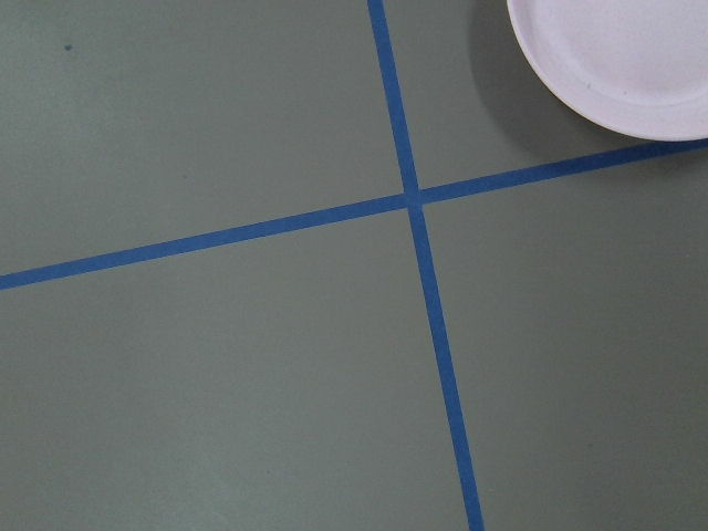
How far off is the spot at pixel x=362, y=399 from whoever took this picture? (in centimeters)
35.4 cm

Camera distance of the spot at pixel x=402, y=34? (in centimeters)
34.2 cm

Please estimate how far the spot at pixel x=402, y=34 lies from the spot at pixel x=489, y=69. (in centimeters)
6.2 cm

